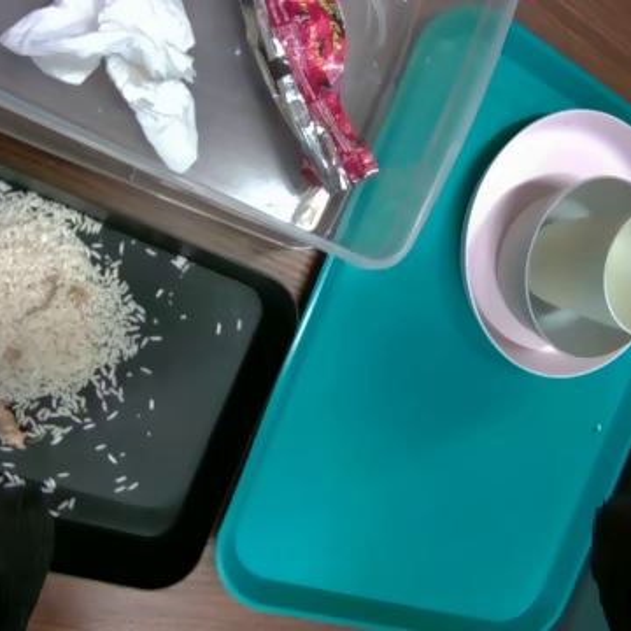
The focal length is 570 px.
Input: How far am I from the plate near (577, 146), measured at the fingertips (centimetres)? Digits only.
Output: 38.4
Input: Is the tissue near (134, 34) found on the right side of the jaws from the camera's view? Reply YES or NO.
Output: NO
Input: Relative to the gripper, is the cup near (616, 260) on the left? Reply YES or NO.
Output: NO
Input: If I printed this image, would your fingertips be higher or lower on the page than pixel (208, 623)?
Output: higher
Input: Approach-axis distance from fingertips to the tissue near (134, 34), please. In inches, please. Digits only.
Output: 8.4
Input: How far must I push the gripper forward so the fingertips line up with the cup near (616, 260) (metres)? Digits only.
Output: 0.237
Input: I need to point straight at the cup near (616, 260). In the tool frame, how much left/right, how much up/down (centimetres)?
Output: right: 16.8, then down: 4.2
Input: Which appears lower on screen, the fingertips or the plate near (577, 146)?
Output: the fingertips
